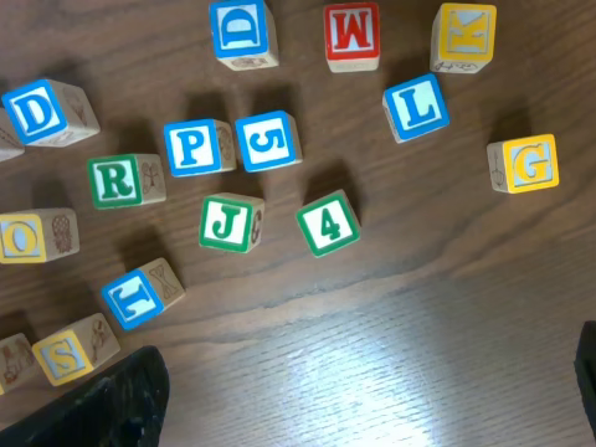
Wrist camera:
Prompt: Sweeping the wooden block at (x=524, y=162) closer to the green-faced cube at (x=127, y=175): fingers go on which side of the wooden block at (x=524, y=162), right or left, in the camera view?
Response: right

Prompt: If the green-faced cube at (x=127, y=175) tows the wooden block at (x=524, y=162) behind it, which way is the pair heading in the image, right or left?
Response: left

